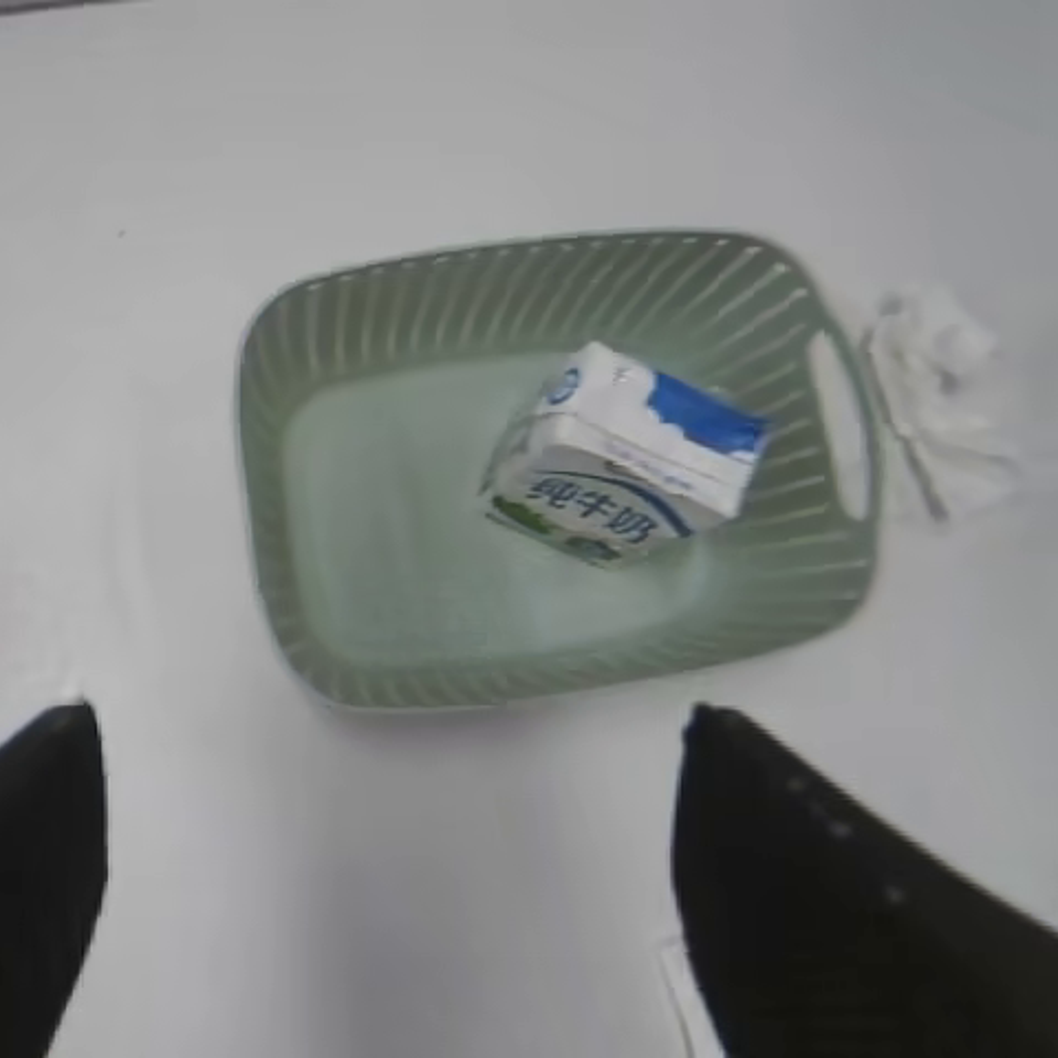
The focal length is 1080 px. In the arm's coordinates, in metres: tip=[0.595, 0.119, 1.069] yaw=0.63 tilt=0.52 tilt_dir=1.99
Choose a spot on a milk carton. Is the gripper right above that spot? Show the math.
Milk carton: at (627, 461)
Where the gripper would land: (282, 693)
Offset right in the picture ≈ 0.106 m
Offset up in the picture ≈ 0.077 m
Picture right, in the arm's axes = (cos(yaw), sin(yaw)) = (cos(0.63), sin(0.63)) = (0.808, 0.589)
Picture up, in the arm's axes = (-sin(yaw), cos(yaw)) = (-0.589, 0.808)
Move = offset right × picture right + offset up × picture up = 0.106 × (0.808, 0.589) + 0.077 × (-0.589, 0.808) = (0.040, 0.125) m
Target = tip + move = (0.595, 0.119) + (0.040, 0.125) = (0.635, 0.244) m
Distance to move = √(0.040² + 0.125²) = 0.131 m
Lined up (within 0.02 m)? 0.131 ≥ 0.02, so no
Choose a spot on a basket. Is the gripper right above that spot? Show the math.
Basket: at (382, 373)
Where the gripper would land: (282, 693)
Offset right in the picture ≈ 0.040 m
Offset up in the picture ≈ 0.134 m
Picture right, in the arm's axes = (cos(yaw), sin(yaw)) = (cos(0.63), sin(0.63)) = (0.808, 0.589)
Picture up, in the arm's axes = (-sin(yaw), cos(yaw)) = (-0.589, 0.808)
Move = offset right × picture right + offset up × picture up = 0.040 × (0.808, 0.589) + 0.134 × (-0.589, 0.808) = (-0.047, 0.132) m
Target = tip + move = (0.595, 0.119) + (-0.047, 0.132) = (0.548, 0.251) m
Distance to move = √((-0.047)² + 0.132²) = 0.140 m
Lined up (within 0.02 m)? 0.140 ≥ 0.02, so no
